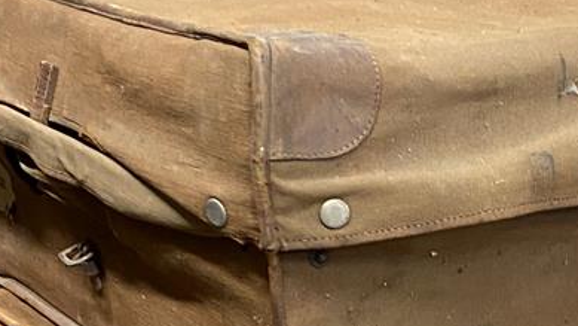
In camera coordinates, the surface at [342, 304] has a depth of 1026 mm.
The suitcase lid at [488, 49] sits 1032 mm from the camera.
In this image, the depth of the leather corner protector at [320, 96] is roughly 959 mm.
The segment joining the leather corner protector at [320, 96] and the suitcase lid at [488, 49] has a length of 116 mm.
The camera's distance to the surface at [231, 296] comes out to 1029 mm.
